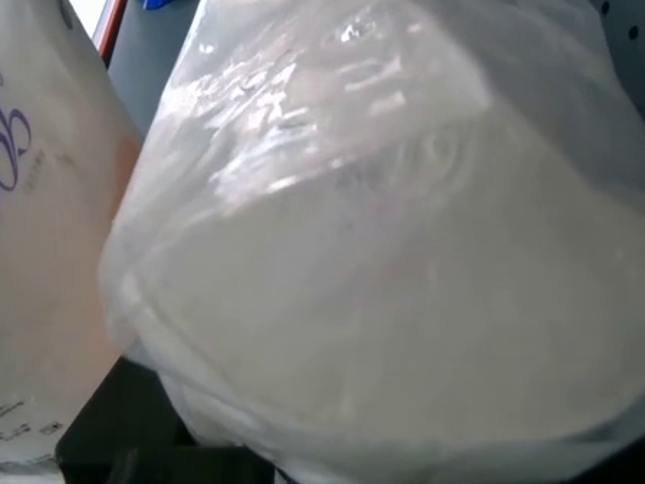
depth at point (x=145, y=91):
33.9 centimetres
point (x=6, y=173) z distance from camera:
11.9 centimetres
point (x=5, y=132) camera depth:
12.0 centimetres
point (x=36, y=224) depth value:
12.7 centimetres
